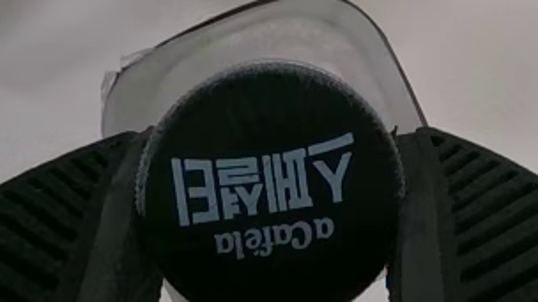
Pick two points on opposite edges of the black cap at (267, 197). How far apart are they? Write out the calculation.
True span ≈ 3.6 cm
Endpoints: (156, 257), (387, 133)
Apparent span = √((387 − 156)² + (257 − 133)²) = 262 px
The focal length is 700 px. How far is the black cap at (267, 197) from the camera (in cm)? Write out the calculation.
Distance = focal length × true span / apparent span = 700 × 3.6 / 262 = 9.6 cm
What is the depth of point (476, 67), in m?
0.377
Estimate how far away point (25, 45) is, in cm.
37.2
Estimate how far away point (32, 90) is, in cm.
36.9
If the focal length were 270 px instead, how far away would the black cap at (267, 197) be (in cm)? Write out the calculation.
Distance = focal length × true span / apparent span = 270 × 3.6 / 262 = 3.7 cm
